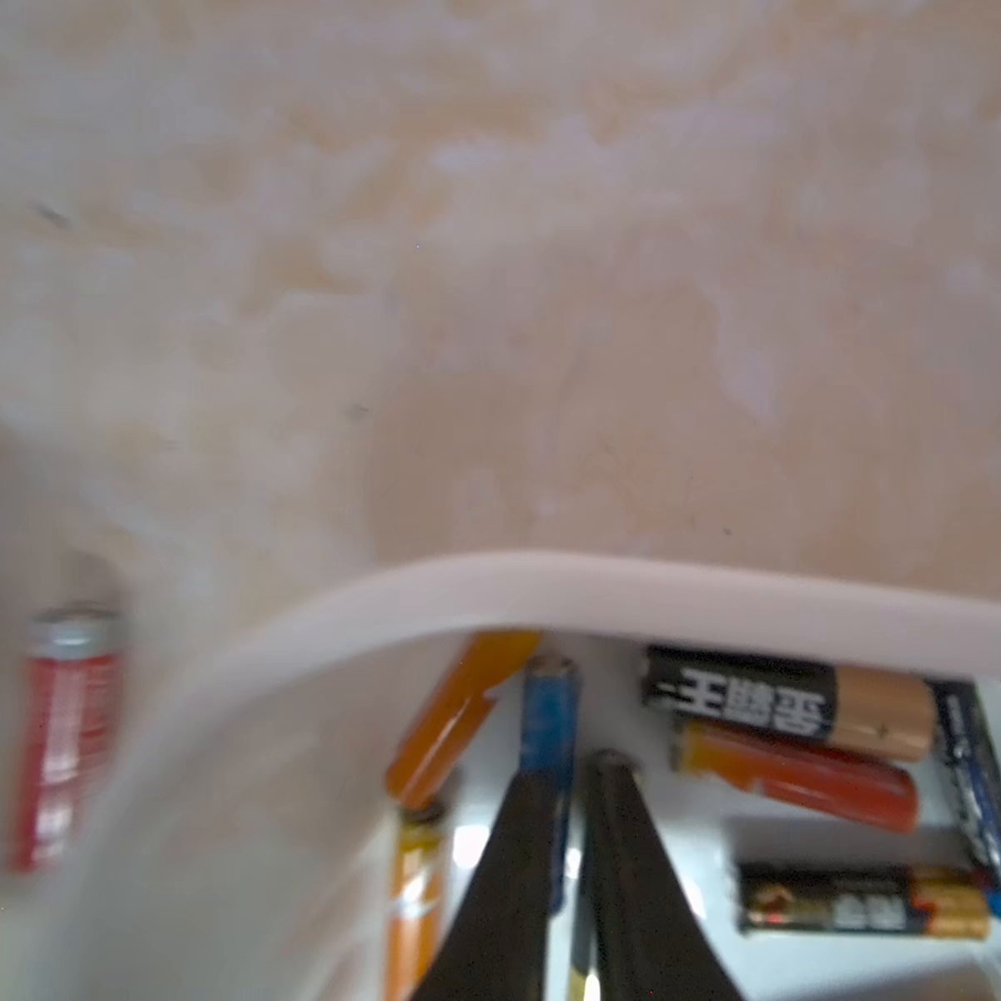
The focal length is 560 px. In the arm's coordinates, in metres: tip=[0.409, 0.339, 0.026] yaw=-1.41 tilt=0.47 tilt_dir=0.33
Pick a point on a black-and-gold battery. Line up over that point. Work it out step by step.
Black-and-gold battery: pixel (929, 902)
Spot straight below the gripper: (573, 778)
Gap right in the picture ≈ 0.066 m
Gap up in the picture ≈ -0.019 m
Picture right, in the arm's axes = (cos(yaw), sin(yaw)) = (cos(-1.41), sin(-1.41)) = (0.160, -0.987)
Picture up, in the arm's axes = (-sin(yaw), cos(yaw)) = (0.987, 0.160)
Move = gap right × picture right + gap up × picture up = 0.066 × (0.160, -0.987) + (-0.019) × (0.987, 0.160) = (-0.008, -0.068) m
Target = tip + move = (0.409, 0.339) + (-0.008, -0.068) = (0.401, 0.271) m
Length of the move = √((-0.008)² + (-0.068)²) = 0.068 m
Lined up already (within 0.02 m)? 0.068 ≥ 0.02, so no
